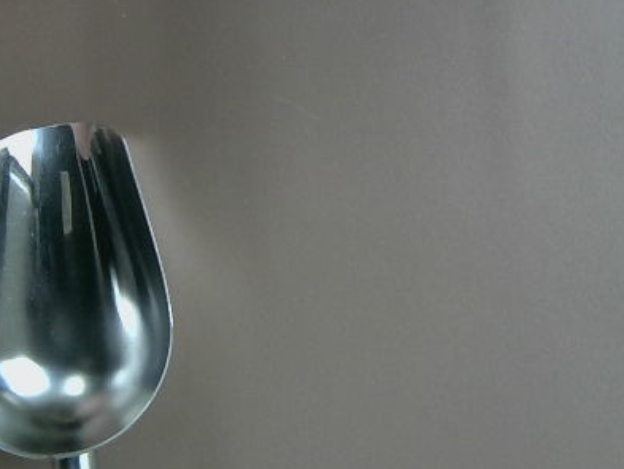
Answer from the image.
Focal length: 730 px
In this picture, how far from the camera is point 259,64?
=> Maybe 34.8 cm.
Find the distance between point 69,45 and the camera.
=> About 34.7 cm from the camera.
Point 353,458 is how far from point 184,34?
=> Best guess: 21.8 cm.
